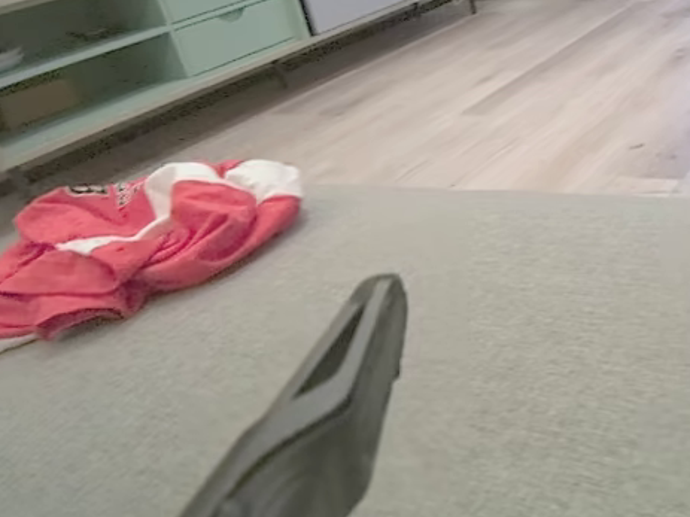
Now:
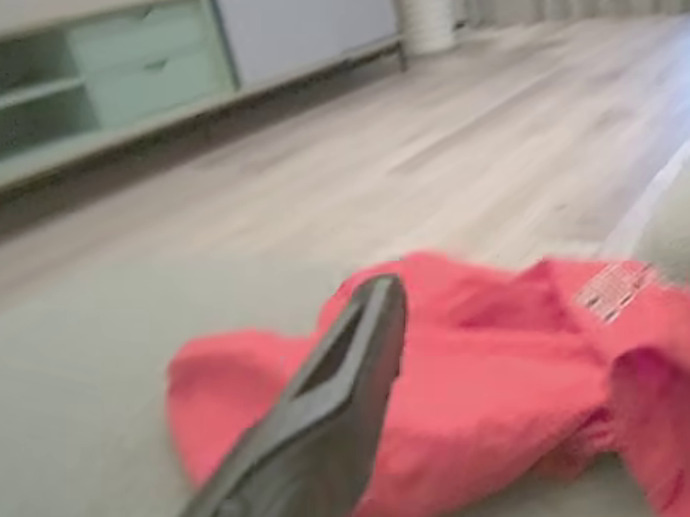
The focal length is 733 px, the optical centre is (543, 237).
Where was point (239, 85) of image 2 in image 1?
[313, 32]
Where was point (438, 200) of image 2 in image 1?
[513, 140]
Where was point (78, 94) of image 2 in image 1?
[162, 43]
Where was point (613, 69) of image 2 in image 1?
[687, 4]
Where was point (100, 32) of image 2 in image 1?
out of view
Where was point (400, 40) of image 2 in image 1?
out of view
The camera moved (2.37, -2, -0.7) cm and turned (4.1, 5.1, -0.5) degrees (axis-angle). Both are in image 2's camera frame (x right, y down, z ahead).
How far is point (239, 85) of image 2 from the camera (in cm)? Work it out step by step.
In image 1: (313, 32)
Lens distortion: small
With the camera's turn undone = (313, 32) rotated by (-4.1, -5.1, 0.5) degrees = (245, 80)
Shift in x = 245 - 239 = 6 px, too small to triangulate
Estimated depth: about 236.8 cm
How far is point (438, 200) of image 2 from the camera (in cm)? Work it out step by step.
In image 1: (513, 140)
Lens distortion: small
With the camera's turn undone = (513, 140) rotated by (-4.1, -5.1, 0.5) degrees = (448, 192)
Shift in x = 448 - 438 = 10 px
Pixels from centre = 448 - 543 = -95 px
Depth = (focal length * move right - pixels from centre * move ahead) / shift = (733 * 2.37 - (-95) * (-0.7)) / 10 = (1737.21 - 66.5) / 10 = 1670.71 / 10 = 167.1 cm
